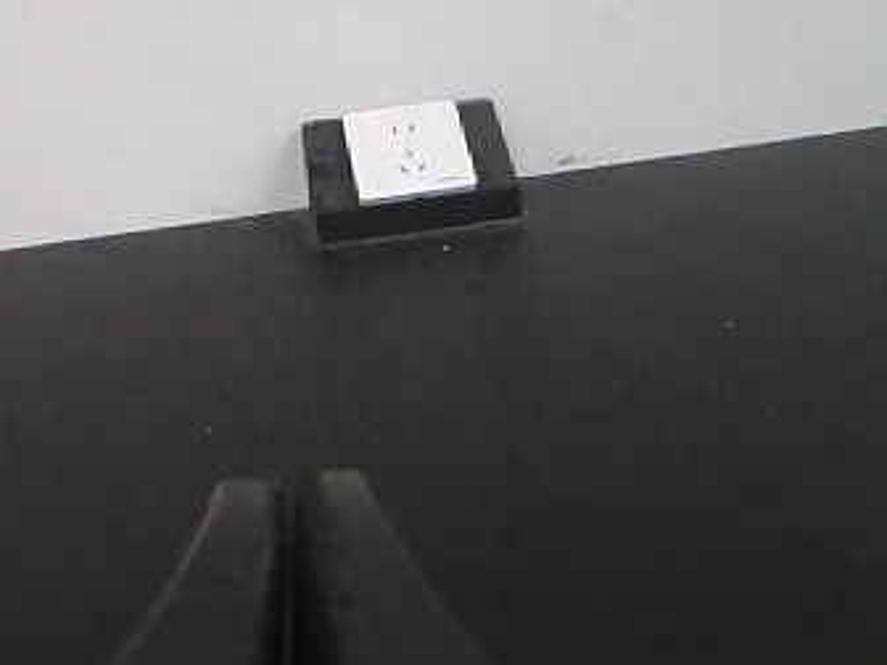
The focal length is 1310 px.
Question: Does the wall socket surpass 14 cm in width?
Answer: No.

